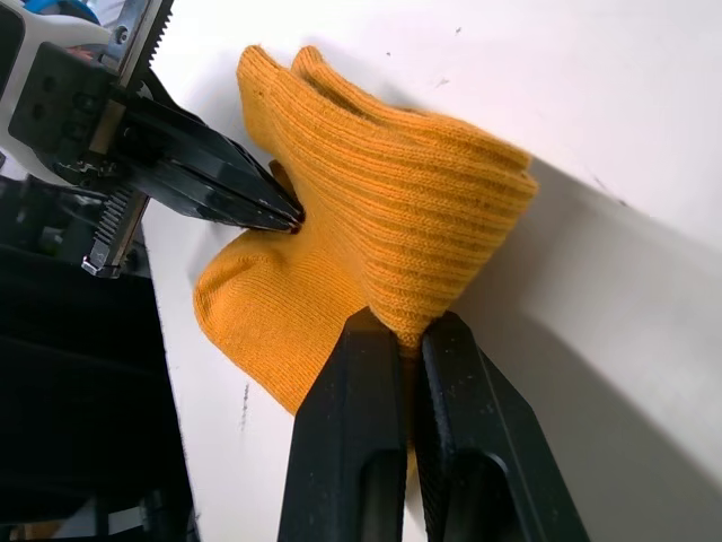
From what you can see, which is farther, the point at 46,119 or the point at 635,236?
the point at 46,119

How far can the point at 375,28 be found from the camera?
160mm

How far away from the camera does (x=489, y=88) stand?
0.117 meters

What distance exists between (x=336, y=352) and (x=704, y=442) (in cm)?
6.0

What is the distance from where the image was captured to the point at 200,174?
5.85 inches

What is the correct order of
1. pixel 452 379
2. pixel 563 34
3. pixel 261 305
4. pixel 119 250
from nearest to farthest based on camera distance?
pixel 452 379 → pixel 563 34 → pixel 261 305 → pixel 119 250

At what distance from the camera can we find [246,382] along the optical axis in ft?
0.534

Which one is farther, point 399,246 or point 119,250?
point 119,250

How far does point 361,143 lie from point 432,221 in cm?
2.1

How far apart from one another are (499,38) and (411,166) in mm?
73

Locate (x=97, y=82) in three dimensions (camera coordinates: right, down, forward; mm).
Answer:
(-85, -62, 141)

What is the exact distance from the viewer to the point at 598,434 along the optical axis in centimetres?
7.8

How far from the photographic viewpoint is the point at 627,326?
0.080 meters

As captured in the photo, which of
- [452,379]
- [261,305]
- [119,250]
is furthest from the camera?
[119,250]

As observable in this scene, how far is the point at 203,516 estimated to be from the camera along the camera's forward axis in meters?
0.161

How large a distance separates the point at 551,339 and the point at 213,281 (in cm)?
10.6

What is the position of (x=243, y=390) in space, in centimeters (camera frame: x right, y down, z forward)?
(-4.3, 4.4, 16.3)

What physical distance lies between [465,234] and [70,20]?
15.8 centimetres

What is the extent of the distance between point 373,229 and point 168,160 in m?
0.105

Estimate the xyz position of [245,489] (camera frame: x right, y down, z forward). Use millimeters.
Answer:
(-38, 73, 148)

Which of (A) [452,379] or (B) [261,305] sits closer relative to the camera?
(A) [452,379]

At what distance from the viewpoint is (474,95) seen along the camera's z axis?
120 mm

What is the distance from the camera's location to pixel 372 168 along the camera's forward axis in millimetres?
78
